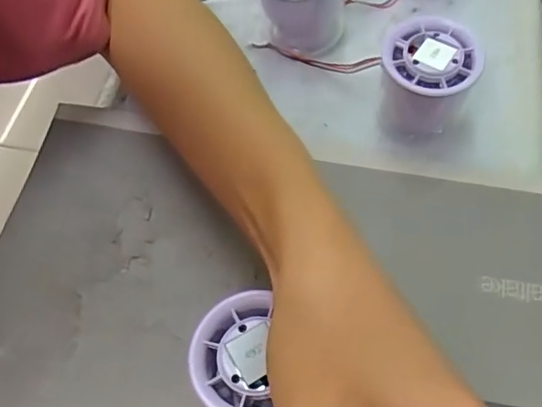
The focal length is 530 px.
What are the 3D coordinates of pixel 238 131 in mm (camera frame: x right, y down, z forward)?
(-13, -30, 230)

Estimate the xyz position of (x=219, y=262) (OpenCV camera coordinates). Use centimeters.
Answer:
(-2.9, 3.4, 30.7)

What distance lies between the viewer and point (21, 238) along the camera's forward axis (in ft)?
1.104

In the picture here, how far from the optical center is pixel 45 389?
0.922ft

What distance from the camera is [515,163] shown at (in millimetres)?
321

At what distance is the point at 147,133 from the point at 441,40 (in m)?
0.190

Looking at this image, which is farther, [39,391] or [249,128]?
[39,391]

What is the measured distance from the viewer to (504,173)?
0.315 metres

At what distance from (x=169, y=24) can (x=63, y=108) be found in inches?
4.25

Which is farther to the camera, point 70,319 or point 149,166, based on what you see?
point 149,166

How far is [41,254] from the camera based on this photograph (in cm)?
32.5

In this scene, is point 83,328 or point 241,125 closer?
point 241,125

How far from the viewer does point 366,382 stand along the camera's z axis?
0.155 metres

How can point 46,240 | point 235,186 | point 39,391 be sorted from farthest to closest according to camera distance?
point 46,240 > point 39,391 > point 235,186

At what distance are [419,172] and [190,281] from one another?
151mm

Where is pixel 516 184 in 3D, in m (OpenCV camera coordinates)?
(0.150, -0.012, 0.311)

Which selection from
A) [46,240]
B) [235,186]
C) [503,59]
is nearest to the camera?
[235,186]

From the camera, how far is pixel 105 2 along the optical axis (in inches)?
12.39

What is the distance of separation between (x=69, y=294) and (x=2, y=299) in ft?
0.133

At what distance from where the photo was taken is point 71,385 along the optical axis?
11.06 inches

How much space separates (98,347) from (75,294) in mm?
34

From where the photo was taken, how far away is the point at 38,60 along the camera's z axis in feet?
1.003

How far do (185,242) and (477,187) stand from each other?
0.583ft
